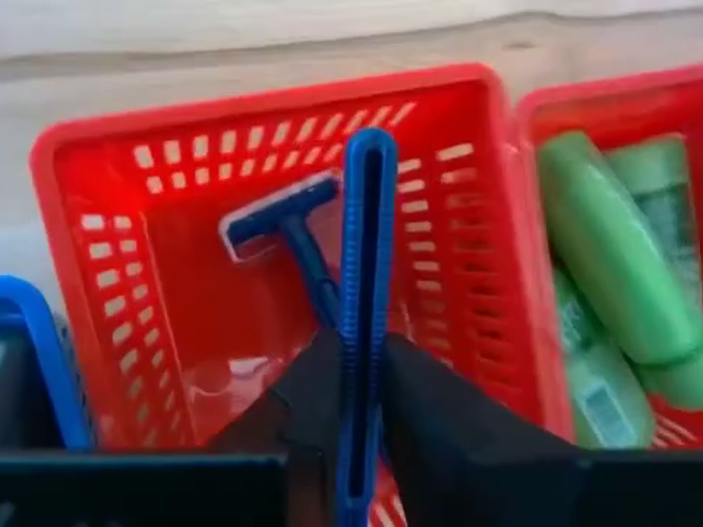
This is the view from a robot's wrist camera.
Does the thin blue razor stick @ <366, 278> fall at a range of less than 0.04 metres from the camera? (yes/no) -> No.
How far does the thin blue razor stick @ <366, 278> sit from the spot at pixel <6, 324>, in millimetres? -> Around 80 millimetres.
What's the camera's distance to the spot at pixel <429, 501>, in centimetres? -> 7.1 centimetres, roughly.
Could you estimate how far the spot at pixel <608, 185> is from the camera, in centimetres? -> I'd say 17.4 centimetres.
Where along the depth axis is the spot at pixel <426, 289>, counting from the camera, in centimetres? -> 18.6 centimetres or so.
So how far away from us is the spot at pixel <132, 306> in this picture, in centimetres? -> It's roughly 13.3 centimetres from the lens.
